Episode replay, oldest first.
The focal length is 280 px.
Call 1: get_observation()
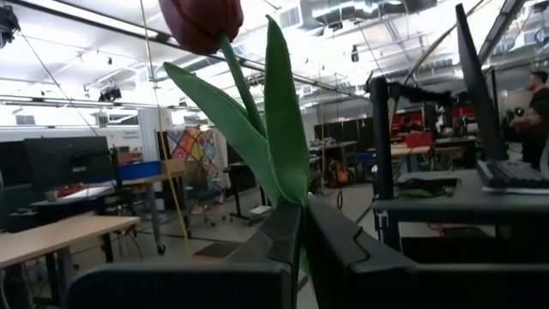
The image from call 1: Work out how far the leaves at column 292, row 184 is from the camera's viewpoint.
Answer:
0.10 m
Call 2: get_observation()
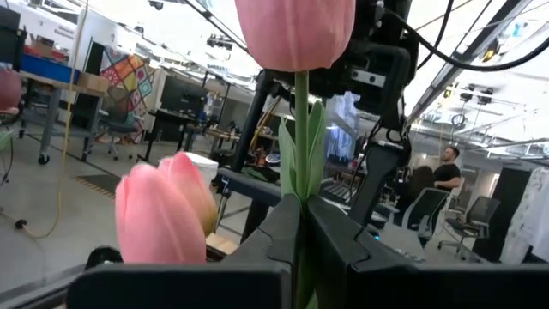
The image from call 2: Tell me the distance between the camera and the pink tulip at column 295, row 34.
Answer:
0.08 m
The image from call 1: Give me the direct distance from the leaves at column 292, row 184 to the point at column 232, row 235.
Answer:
4.07 m
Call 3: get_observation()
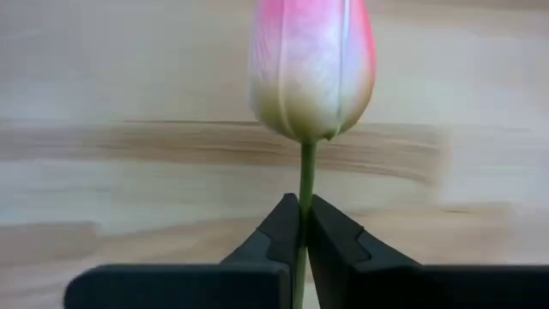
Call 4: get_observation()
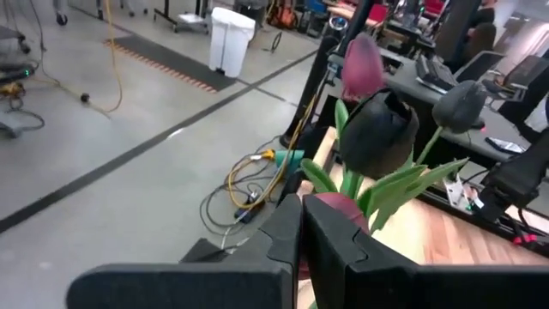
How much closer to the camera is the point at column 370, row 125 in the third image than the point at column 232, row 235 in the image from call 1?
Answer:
3.84 m
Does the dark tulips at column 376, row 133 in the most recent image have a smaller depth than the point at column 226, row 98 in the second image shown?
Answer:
yes
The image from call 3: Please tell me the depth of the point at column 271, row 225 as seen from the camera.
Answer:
0.08 m
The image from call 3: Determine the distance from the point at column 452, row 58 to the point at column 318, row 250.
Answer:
0.11 m
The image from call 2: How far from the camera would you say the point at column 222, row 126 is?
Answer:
5.42 m
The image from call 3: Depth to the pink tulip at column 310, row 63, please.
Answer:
0.08 m
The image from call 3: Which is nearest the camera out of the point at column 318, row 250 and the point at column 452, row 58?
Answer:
the point at column 318, row 250
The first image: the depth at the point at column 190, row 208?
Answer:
4.70 m
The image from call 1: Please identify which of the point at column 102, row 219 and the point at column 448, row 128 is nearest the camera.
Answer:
the point at column 102, row 219
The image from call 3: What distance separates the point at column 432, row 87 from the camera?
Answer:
0.13 m
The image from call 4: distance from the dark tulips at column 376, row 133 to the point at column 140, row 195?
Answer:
1.59 m
